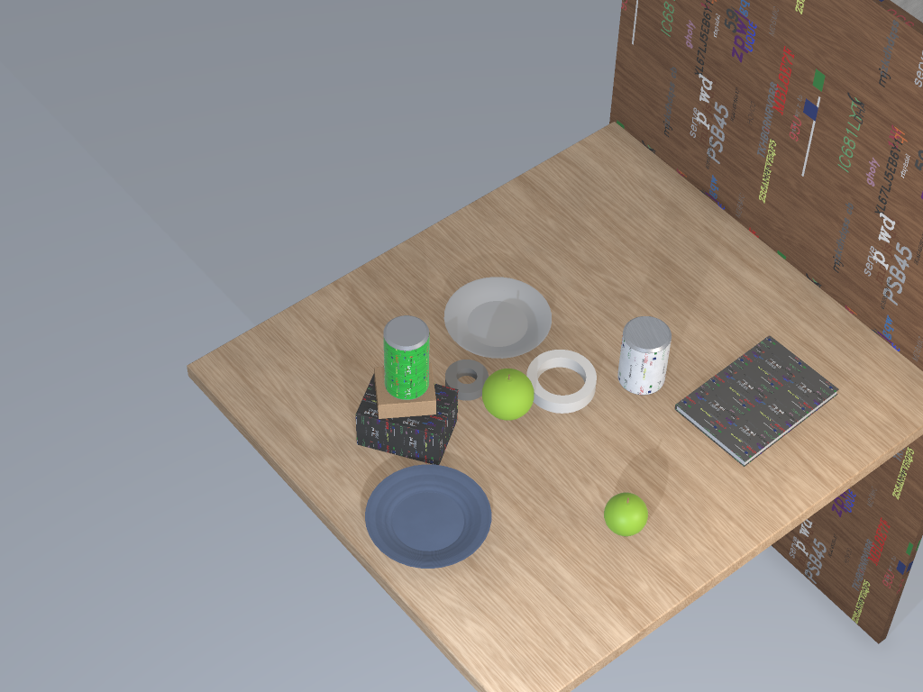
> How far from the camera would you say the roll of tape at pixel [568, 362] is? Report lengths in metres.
It's 2.96 metres away.
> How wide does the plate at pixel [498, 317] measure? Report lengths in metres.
0.17 metres, roughly.
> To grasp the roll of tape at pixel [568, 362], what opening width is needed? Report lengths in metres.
Something like 0.10 metres.
